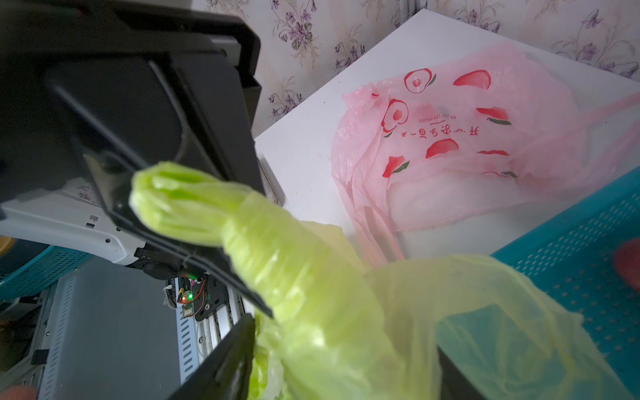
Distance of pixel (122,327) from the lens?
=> around 485 mm
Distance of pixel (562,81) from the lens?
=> around 375 mm
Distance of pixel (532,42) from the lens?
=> around 448 mm
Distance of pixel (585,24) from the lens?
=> around 371 mm
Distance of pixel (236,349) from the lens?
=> around 77 mm
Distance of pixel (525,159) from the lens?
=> around 340 mm
